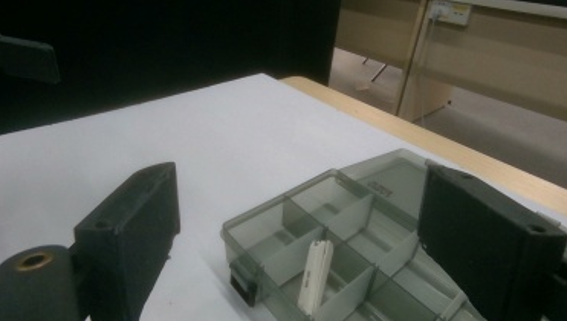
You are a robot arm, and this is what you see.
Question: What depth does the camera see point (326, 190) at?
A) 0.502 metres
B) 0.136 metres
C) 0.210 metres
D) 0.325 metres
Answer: D

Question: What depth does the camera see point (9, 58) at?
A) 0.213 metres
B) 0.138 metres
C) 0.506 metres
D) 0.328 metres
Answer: A

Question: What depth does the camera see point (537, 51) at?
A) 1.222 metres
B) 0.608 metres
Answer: A

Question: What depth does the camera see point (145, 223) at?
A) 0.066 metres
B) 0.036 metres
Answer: A

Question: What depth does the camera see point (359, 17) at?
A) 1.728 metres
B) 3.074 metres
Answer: A

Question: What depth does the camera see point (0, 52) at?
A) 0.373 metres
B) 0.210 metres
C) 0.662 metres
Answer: B

